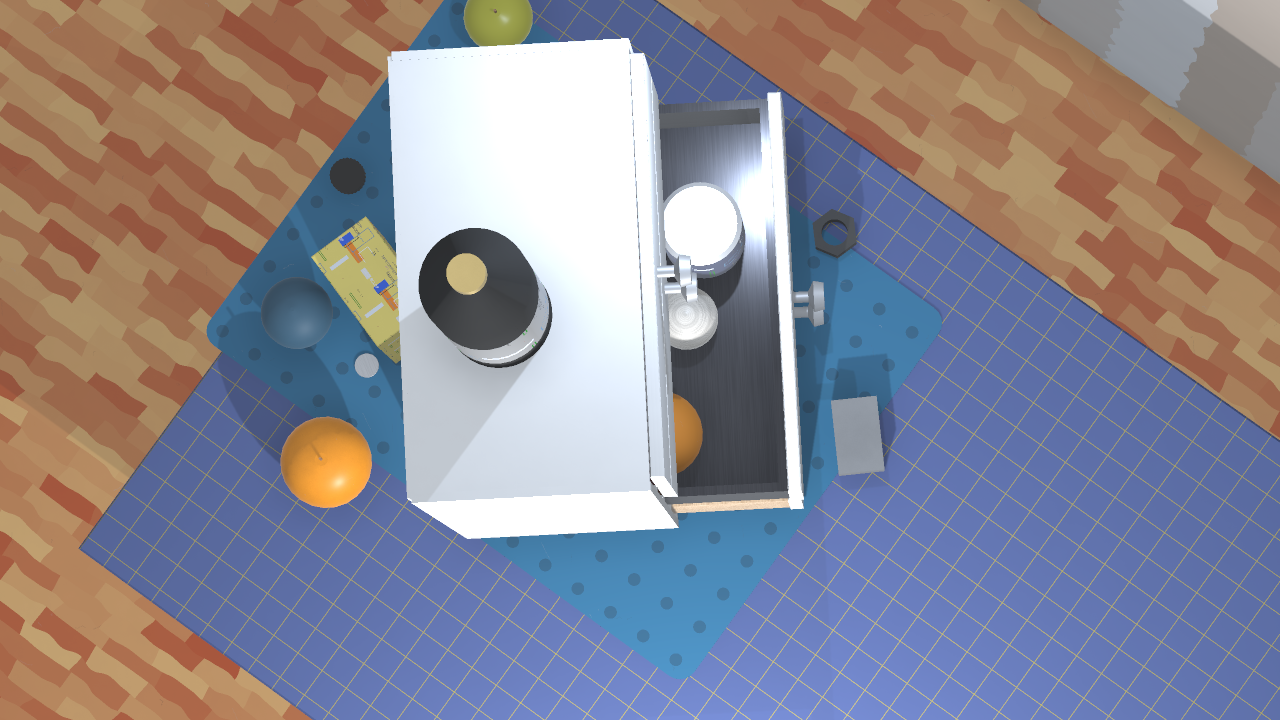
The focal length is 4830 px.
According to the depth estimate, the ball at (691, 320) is 4.29 m from the camera.
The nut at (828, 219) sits 4.47 m from the camera.
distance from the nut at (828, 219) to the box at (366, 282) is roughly 0.44 m
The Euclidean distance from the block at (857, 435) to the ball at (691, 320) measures 0.24 m.
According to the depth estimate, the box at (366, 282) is 4.34 m from the camera.
